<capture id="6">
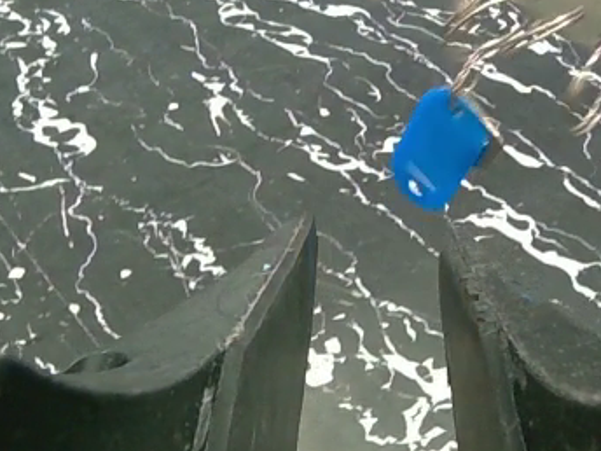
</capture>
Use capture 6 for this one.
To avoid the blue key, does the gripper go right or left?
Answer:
left
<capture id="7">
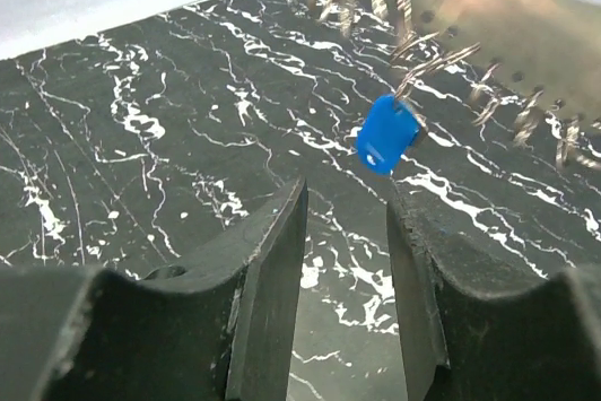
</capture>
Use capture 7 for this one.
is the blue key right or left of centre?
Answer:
right
